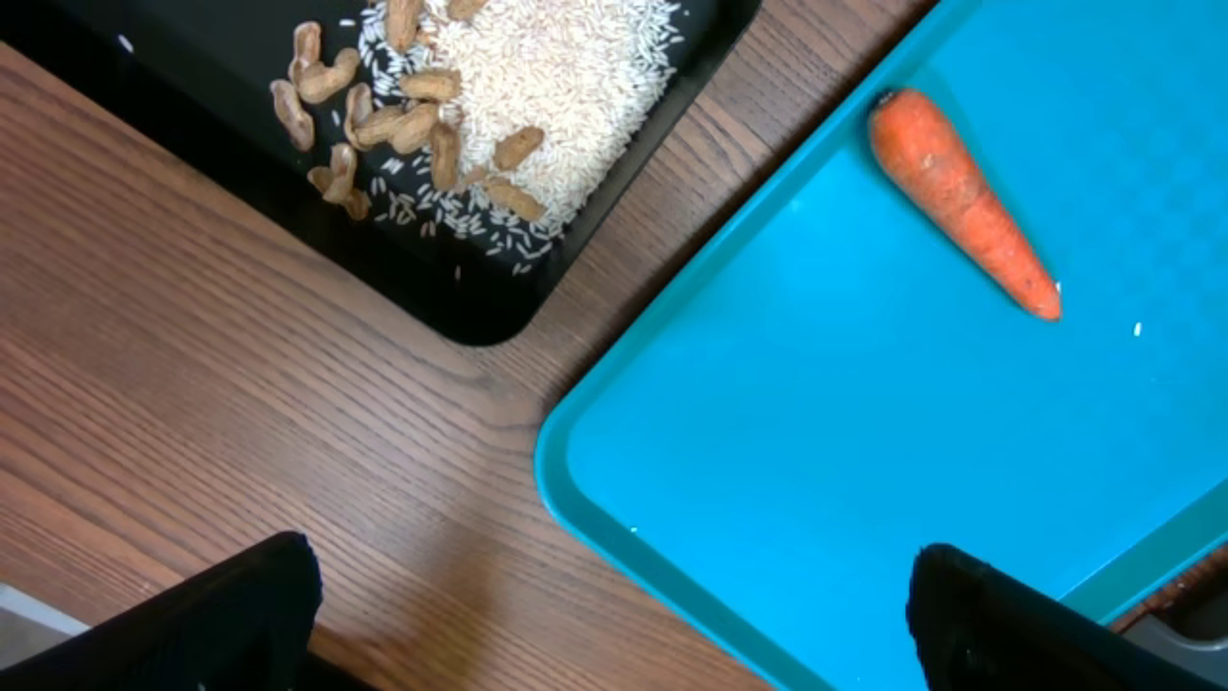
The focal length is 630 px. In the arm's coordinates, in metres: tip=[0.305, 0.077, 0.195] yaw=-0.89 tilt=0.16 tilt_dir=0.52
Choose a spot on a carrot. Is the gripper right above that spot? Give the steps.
Carrot: pixel (923, 154)
Going straight down, the gripper lands at: (604, 290)
Gap right in the picture ≈ 0.124 m
Gap up in the picture ≈ 0.062 m
Picture right, in the arm's axes = (cos(yaw), sin(yaw)) = (cos(-0.89), sin(-0.89)) = (0.629, -0.777)
Picture up, in the arm's axes = (-sin(yaw), cos(yaw)) = (0.777, 0.629)
Move = gap right × picture right + gap up × picture up = 0.124 × (0.629, -0.777) + 0.062 × (0.777, 0.629) = (0.126, -0.057) m
New position = tip + move = (0.305, 0.077) + (0.126, -0.057) = (0.431, 0.020) m
Distance to move = √(0.126² + (-0.057)²) = 0.138 m
Lined up (within 0.02 m)? 0.138 ≥ 0.02, so no
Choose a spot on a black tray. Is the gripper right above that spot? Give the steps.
Black tray: pixel (185, 87)
Going straight down, the gripper lands at: (604, 290)
Gap right in the picture ≈ -0.173 m
Gap up in the picture ≈ 0.086 m
Picture right, in the arm's axes = (cos(yaw), sin(yaw)) = (cos(-0.89), sin(-0.89)) = (0.629, -0.777)
Picture up, in the arm's axes = (-sin(yaw), cos(yaw)) = (0.777, 0.629)
Move = gap right × picture right + gap up × picture up = -0.173 × (0.629, -0.777) + 0.086 × (0.777, 0.629) = (-0.042, 0.189) m
New position = tip + move = (0.305, 0.077) + (-0.042, 0.189) = (0.263, 0.266) m
Distance to move = √((-0.042)² + 0.189²) = 0.194 m
Lined up (within 0.02 m)? 0.194 ≥ 0.02, so no
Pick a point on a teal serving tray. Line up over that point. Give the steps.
Teal serving tray: pixel (833, 415)
Going straight down, the gripper lands at: (604, 290)
Gap right in the picture ≈ 0.112 m
Gap up in the picture ≈ -0.061 m
Picture right, in the arm's axes = (cos(yaw), sin(yaw)) = (cos(-0.89), sin(-0.89)) = (0.629, -0.777)
Picture up, in the arm's axes = (-sin(yaw), cos(yaw)) = (0.777, 0.629)
Move = gap right × picture right + gap up × picture up = 0.112 × (0.629, -0.777) + (-0.061) × (0.777, 0.629) = (0.023, -0.125) m
New position = tip + move = (0.305, 0.077) + (0.023, -0.125) = (0.328, -0.048) m
Distance to move = √(0.023² + (-0.125)²) = 0.127 m
Lined up before moving (within 0.02 m)? 0.127 ≥ 0.02, so no
